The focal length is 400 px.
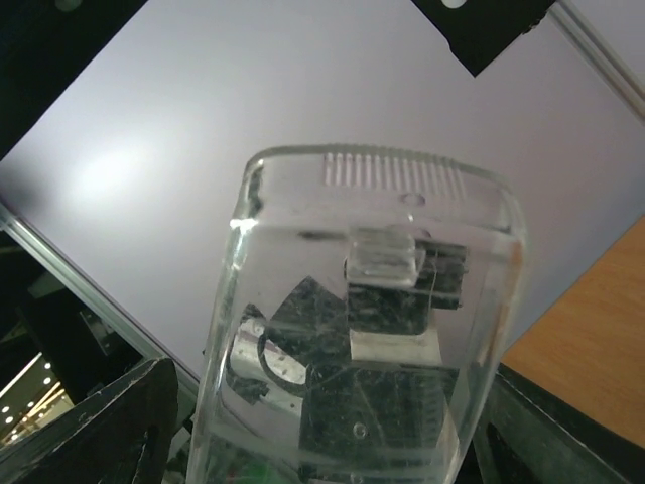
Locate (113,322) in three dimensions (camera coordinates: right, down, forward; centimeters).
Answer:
(-40.8, 16.4, 77.7)

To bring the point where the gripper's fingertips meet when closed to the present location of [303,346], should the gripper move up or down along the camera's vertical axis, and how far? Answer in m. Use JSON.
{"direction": "up", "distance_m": 0.018}

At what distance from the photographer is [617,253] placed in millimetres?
699

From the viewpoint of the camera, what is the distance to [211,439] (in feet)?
0.24

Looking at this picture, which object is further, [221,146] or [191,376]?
[191,376]

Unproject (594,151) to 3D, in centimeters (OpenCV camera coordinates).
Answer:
(54.6, -17.4, 78.1)

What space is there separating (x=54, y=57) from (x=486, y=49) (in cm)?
187.2

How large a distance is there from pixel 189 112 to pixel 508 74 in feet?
2.01

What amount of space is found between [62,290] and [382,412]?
0.95 metres

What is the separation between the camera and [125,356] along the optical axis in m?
0.85

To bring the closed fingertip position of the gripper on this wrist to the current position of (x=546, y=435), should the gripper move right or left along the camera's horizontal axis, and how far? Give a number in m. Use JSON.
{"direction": "right", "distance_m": 0.036}

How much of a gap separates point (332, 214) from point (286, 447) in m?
0.05

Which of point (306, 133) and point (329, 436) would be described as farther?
point (306, 133)

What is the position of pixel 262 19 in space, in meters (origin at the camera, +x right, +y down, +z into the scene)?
(-0.105, -0.401, 0.720)

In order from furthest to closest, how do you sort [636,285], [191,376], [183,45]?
[191,376] → [183,45] → [636,285]

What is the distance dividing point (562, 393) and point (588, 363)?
0.06 meters

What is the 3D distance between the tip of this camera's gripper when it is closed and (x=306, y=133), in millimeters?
694

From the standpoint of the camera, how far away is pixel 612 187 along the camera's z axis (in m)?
0.79

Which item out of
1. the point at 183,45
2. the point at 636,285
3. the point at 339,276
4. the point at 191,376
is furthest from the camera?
the point at 191,376

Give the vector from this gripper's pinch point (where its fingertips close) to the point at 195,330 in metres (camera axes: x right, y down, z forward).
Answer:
(-0.251, 0.149, 0.698)

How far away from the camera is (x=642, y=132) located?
0.78 metres

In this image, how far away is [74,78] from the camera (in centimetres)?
72.0

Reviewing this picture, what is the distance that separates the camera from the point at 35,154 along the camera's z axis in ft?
2.42

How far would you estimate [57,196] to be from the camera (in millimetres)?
749

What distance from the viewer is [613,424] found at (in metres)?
0.48

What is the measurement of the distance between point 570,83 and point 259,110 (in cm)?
60.7

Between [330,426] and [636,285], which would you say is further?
[636,285]
